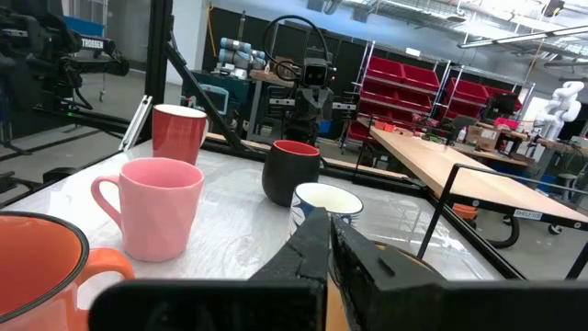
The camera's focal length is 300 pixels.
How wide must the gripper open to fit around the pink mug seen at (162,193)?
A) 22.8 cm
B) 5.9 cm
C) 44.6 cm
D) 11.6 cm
D
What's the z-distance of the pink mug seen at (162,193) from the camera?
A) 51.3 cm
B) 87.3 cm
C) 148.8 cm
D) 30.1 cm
D
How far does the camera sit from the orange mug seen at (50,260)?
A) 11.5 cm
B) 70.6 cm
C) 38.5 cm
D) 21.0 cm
D
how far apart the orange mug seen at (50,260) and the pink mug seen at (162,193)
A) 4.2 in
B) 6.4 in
A
